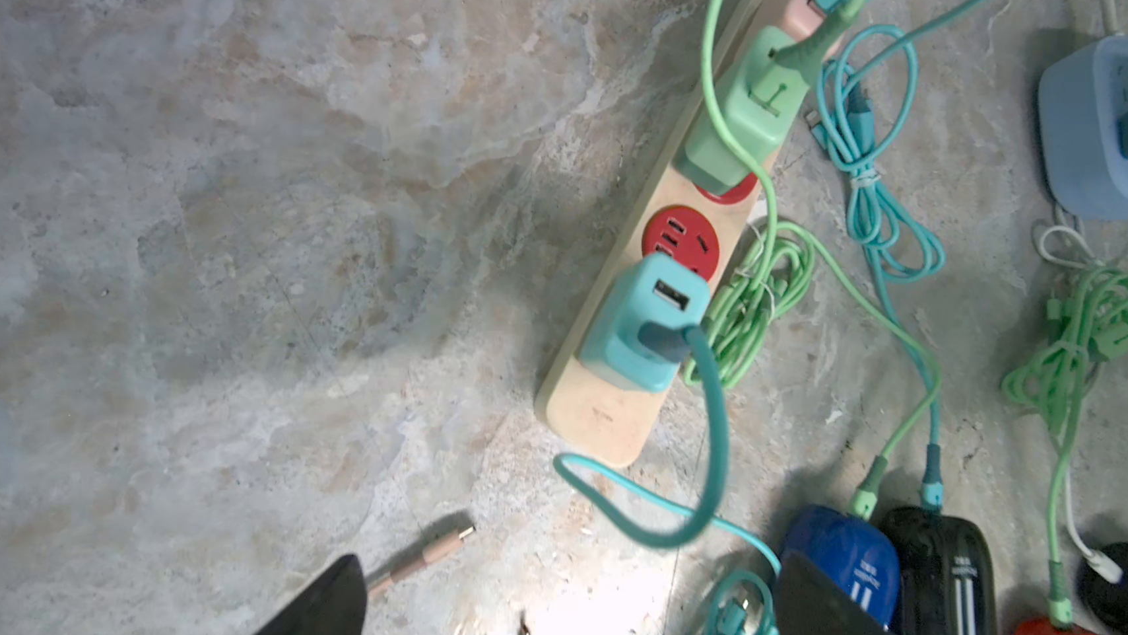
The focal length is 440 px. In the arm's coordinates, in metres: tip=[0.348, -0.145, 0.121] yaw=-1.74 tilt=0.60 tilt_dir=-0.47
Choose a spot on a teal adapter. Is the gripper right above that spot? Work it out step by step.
Teal adapter: at (633, 351)
Where the gripper would land: (522, 459)
Gap right in the picture ≈ 0.031 m
Gap up in the picture ≈ 0.045 m
Picture right, in the arm's axes = (cos(yaw), sin(yaw)) = (cos(-1.74), sin(-1.74)) = (-0.168, -0.986)
Picture up, in the arm's axes = (-sin(yaw), cos(yaw)) = (0.986, -0.168)
Move = gap right × picture right + gap up × picture up = 0.031 × (-0.168, -0.986) + 0.045 × (0.986, -0.168) = (0.039, -0.038) m
New position = tip + move = (0.348, -0.145) + (0.039, -0.038) = (0.387, -0.183) m
Length of the move = √(0.039² + (-0.038)²) = 0.054 m
Lined up (within 0.02 m)? 0.054 ≥ 0.02, so no
